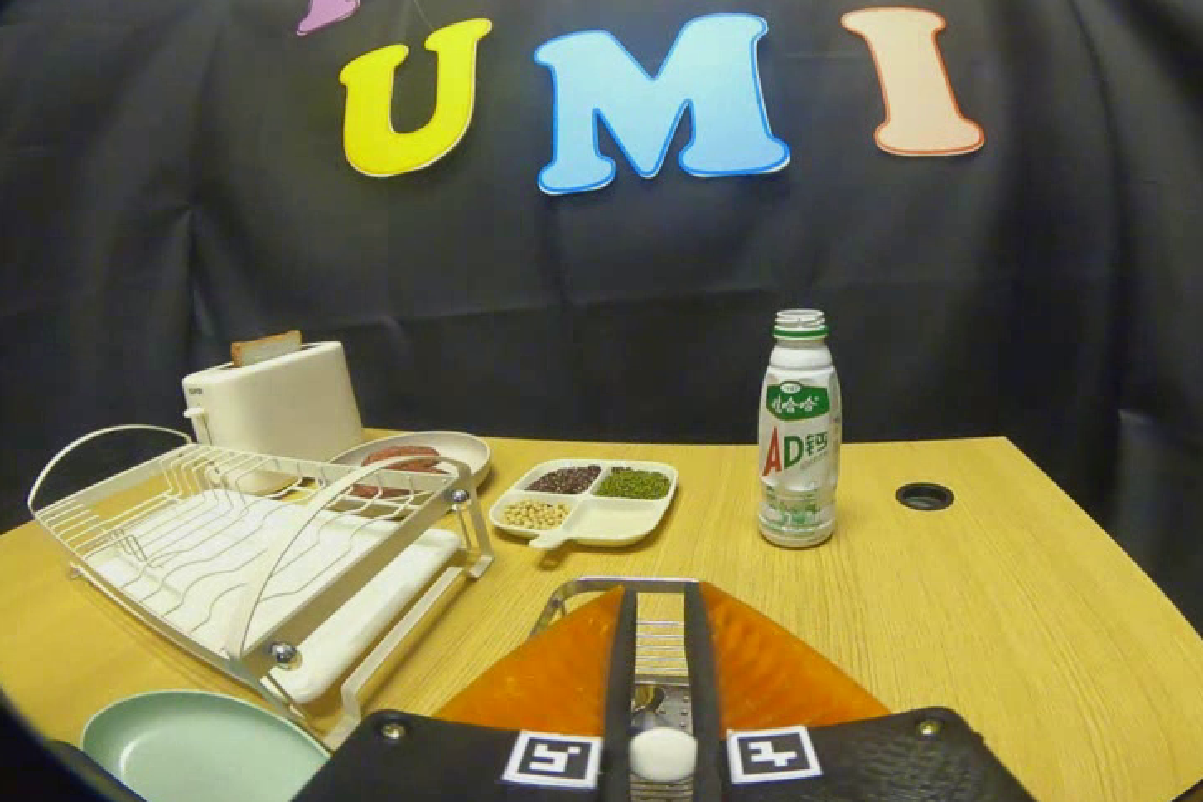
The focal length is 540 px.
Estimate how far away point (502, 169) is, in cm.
70.8
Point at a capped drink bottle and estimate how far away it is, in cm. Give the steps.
Location: (799, 429)
Endpoints: (759, 428), (840, 428)
Apparent span = 840 - 759 = 81 px
Physical span: about 5.8 cm
Distance = focal length * physical span / apparent span = 540 * 5.8 / 81 = 38.7 cm
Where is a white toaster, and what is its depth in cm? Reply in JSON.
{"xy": [275, 403], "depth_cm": 49.3}
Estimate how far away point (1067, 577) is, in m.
0.282
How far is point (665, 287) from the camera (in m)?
0.712
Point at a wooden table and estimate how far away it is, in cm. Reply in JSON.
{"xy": [1018, 622], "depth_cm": 25.3}
